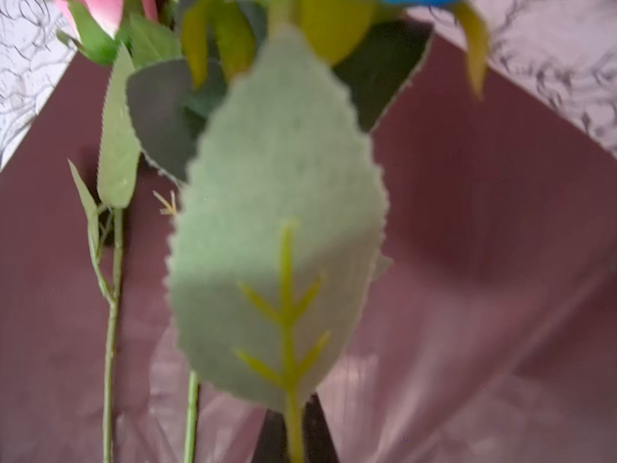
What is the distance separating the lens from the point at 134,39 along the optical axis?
0.152m

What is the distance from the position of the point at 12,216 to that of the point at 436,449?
267mm

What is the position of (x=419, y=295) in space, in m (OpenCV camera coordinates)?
(0.047, 0.025, 0.149)

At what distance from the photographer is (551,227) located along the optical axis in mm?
138

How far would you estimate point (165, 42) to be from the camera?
152mm

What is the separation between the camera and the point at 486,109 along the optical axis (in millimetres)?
143

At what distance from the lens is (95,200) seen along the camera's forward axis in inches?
7.46

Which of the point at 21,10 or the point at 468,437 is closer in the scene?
the point at 468,437

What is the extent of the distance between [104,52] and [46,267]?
0.410 ft

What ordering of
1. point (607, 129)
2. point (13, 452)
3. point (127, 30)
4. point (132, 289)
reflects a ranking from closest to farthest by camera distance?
point (607, 129), point (127, 30), point (132, 289), point (13, 452)

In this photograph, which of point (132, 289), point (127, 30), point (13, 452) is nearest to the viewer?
point (127, 30)

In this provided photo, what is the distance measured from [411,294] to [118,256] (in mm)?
155

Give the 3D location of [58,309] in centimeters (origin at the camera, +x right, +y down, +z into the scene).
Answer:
(-15.0, 4.3, 19.7)

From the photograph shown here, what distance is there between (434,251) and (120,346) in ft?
0.562

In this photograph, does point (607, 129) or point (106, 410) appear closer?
point (607, 129)

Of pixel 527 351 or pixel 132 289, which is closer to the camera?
pixel 527 351

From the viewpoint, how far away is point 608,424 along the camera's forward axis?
0.439ft

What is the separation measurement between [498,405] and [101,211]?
0.203m

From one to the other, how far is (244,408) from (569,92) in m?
0.191

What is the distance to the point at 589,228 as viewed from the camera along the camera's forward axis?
5.30 inches

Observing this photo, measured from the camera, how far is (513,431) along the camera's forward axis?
0.141 metres

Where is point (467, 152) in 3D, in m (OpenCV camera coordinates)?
(0.066, -0.031, 0.145)

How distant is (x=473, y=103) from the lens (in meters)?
0.144
